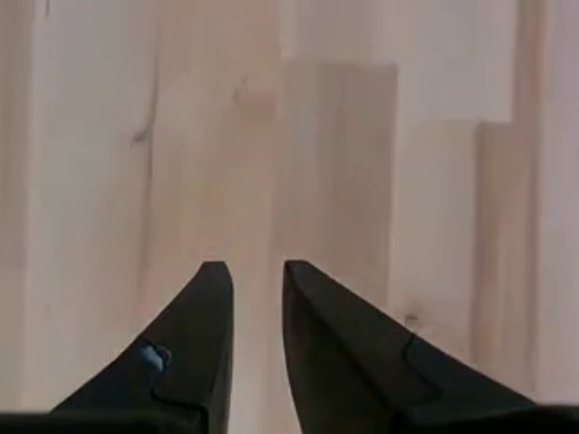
> Let me know the depth of point [93, 387].
1: 60 mm
2: 93 mm
1
> Estimate depth: point [276, 271].
1: 670 mm
2: 320 mm
3: 463 mm
4: 221 mm
4
> Point [547, 275] is how far from the camera?
1: 352 mm
2: 237 mm
2
> I'm wondering how far point [358, 275] is from point [93, 387].
1: 26 mm
2: 49 mm
3: 92 mm
4: 172 mm
4
> how far point [547, 275] from point [206, 342]
1: 195 mm
2: 76 mm
3: 313 mm
4: 122 mm
1
> From where the camera stands, is point [206, 342] or point [358, 275] closer?
1: point [358, 275]
2: point [206, 342]
2
> How far is point [387, 80] from point [276, 271]?
1: 183 mm
2: 81 mm
3: 122 mm
2
